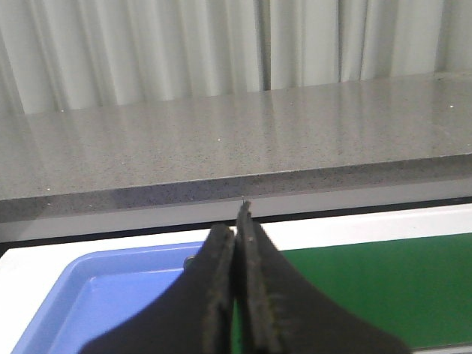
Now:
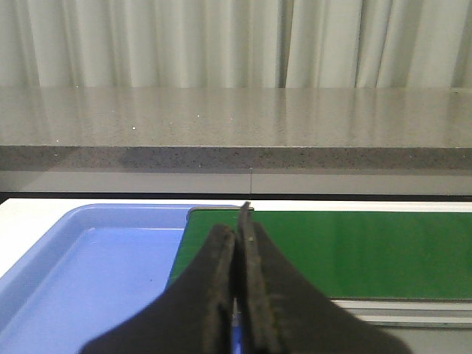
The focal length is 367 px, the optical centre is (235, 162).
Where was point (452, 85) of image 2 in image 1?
[436, 70]
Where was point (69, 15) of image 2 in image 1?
[45, 39]
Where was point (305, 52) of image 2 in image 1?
[286, 52]
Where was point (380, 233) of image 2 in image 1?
[371, 270]
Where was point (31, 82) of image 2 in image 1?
[16, 109]
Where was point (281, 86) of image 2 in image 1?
[266, 88]
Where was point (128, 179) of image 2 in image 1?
[123, 218]
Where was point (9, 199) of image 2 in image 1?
[8, 250]
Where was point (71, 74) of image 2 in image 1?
[55, 97]
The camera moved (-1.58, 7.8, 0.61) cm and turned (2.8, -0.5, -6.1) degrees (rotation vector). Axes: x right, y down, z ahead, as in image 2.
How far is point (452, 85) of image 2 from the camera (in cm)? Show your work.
Match in image 1: (436, 70)
Lens distortion: small
Without the rotation = (436, 70) rotated by (-2.8, 0.5, 6.1) degrees = (446, 110)
Disparity in y = 110 - 85 = 25 px
Pixels from centre = 110 - 162 = -52 px
Depth = (focal length * move down - pixels from centre * move ahead) / disparity = (367 * 7.8 - (-52) * 0.61) / 25 = (2862.6 - (-31.72)) / 25 = 2894.32 / 25 = 115.8 cm
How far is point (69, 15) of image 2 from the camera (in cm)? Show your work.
Match in image 1: (45, 39)
Lens distortion: small
Without the rotation = (45, 39) rotated by (-2.8, 0.5, 6.1) degrees = (65, 40)
Disparity in y = 40 - 15 = 25 px
Pixels from centre = 40 - 162 = -122 px
Depth = (focal length * move down - pixels from centre * move ahead) / disparity = (367 * 7.8 - (-122) * 0.61) / 25 = (2862.6 - (-74.42)) / 25 = 2937.02 / 25 = 117.5 cm
